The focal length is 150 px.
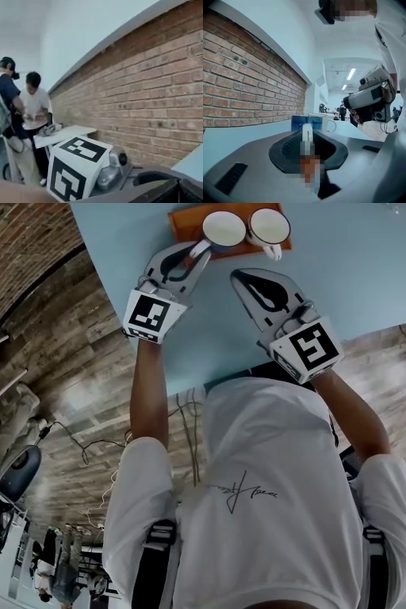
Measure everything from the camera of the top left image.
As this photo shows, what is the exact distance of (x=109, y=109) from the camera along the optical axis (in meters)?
1.291

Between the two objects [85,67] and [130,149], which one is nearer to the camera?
[130,149]

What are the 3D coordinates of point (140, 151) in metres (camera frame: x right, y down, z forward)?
(0.250, 0.349, 0.989)

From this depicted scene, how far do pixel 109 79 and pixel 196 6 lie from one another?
2.738ft

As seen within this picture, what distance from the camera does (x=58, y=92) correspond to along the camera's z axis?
120.87 inches

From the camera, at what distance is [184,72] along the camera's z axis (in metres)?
0.593

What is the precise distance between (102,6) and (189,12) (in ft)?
2.045

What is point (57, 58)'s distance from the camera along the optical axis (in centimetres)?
223.1

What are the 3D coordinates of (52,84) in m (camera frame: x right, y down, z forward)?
(-0.849, -0.281, 2.796)

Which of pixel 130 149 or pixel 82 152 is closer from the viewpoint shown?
pixel 82 152

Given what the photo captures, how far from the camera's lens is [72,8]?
1560mm

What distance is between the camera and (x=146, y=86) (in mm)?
842

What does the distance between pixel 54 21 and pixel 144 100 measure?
2163 mm

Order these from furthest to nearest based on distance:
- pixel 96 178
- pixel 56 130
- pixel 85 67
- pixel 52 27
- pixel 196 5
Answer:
pixel 52 27 → pixel 56 130 → pixel 85 67 → pixel 196 5 → pixel 96 178

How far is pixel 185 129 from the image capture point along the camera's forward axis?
2.046 ft

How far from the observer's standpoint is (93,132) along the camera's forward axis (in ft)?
5.617

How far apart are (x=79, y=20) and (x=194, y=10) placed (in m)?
1.077

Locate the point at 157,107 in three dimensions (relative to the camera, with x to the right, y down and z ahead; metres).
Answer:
(0.298, 0.032, 0.782)

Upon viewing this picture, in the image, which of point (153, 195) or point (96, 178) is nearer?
point (153, 195)

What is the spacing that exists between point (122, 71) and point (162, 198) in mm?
1023

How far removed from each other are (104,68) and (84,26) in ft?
1.241

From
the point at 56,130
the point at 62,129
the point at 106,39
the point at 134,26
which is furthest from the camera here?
the point at 62,129

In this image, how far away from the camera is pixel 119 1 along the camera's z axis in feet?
2.585
